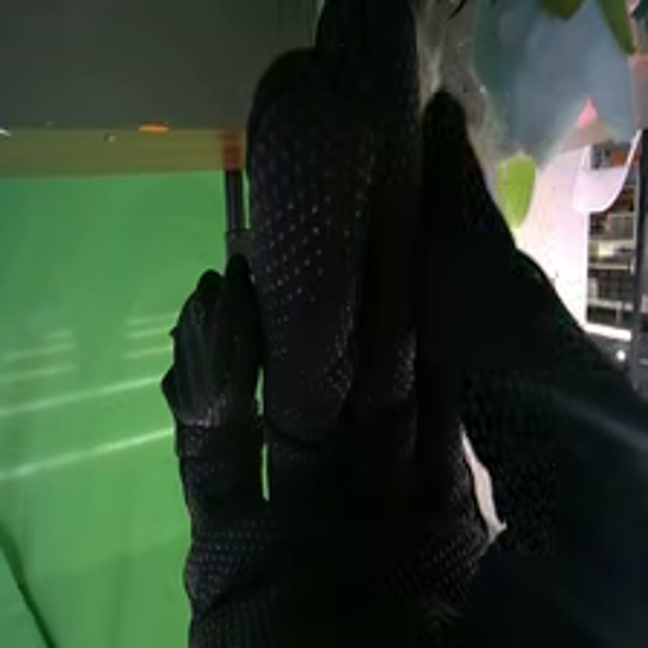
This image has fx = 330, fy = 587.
The camera is separated from the surface at (41, 305) by 1.001 m.
The surface at (215, 261) lies at roughly 1.162 m from the camera.
The distance from the camera to the surface at (85, 614) is 1.121 m.
The depth gap between the surface at (1, 337) and the farther surface at (134, 611) is 0.209 m.
For the surface at (82, 594) versus the surface at (568, 270), closer to the camera is the surface at (82, 594).
distance from the surface at (41, 305) to the surface at (215, 261) is roughly 0.518 m
